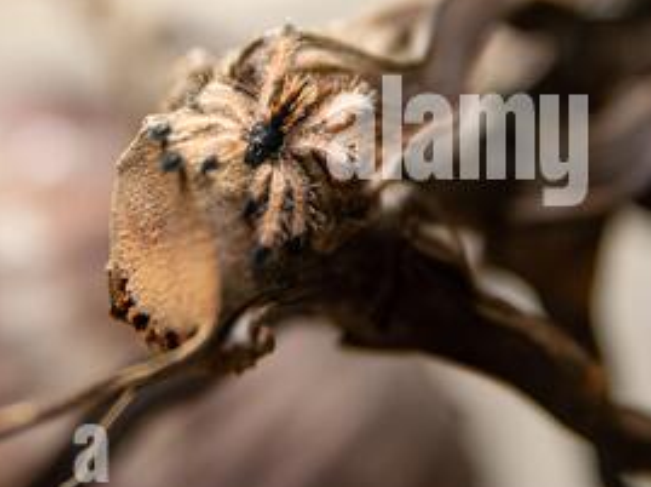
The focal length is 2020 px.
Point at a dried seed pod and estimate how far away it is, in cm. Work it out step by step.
Location: (235, 182)
Edge pixels: (122, 318), (337, 64)
Apparent span = sqrt((337 - 122)^2 + (318 - 64)^2) = 333 px
Physical span ≈ 2.5 cm
Distance = focal length * physical span / apparent span = 2020 * 2.5 / 333 = 15.2 cm
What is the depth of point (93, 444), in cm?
17.3
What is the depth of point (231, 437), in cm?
21.6
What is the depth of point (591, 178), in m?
0.21
